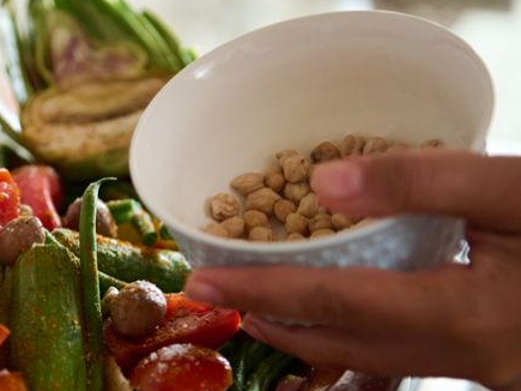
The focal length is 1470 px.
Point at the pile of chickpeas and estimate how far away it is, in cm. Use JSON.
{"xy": [290, 194], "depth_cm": 50.1}
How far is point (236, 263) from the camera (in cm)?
44.2
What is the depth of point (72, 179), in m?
0.69
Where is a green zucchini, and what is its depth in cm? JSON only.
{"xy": [50, 362], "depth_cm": 48.6}
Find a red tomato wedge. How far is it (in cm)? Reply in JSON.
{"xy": [176, 330], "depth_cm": 50.8}
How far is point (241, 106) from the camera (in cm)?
52.2
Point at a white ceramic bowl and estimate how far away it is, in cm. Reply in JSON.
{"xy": [302, 115], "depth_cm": 52.2}
